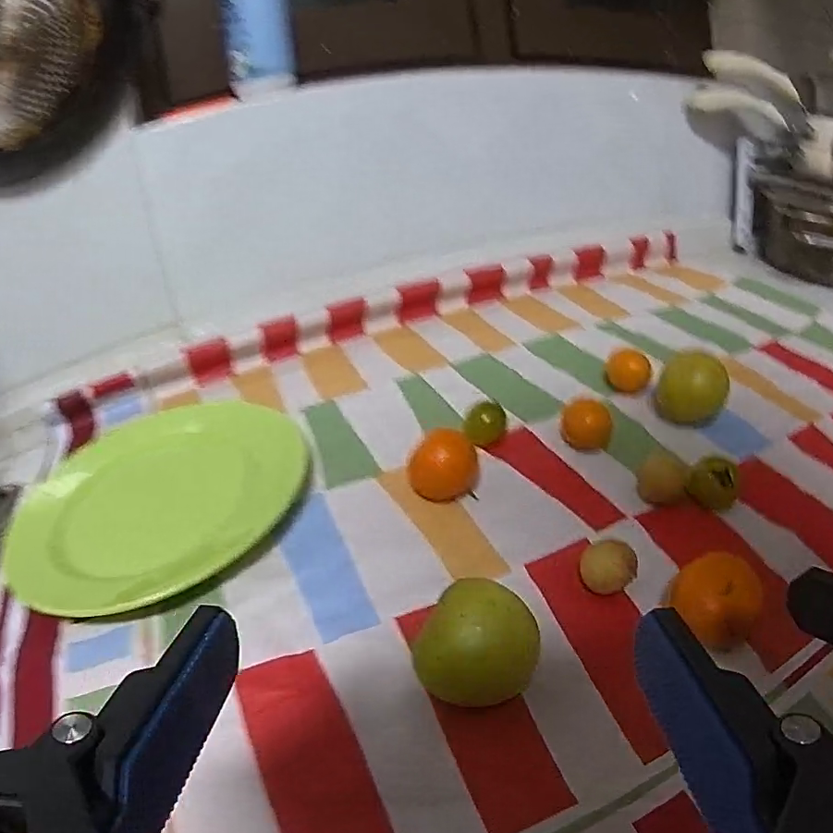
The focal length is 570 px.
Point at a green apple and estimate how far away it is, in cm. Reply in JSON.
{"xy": [475, 655], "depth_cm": 19.1}
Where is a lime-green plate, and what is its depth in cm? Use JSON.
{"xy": [152, 509], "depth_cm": 33.9}
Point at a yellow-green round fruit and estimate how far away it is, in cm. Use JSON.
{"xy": [691, 393], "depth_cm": 33.8}
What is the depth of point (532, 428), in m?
0.376
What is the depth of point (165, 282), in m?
0.460
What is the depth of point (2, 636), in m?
0.258
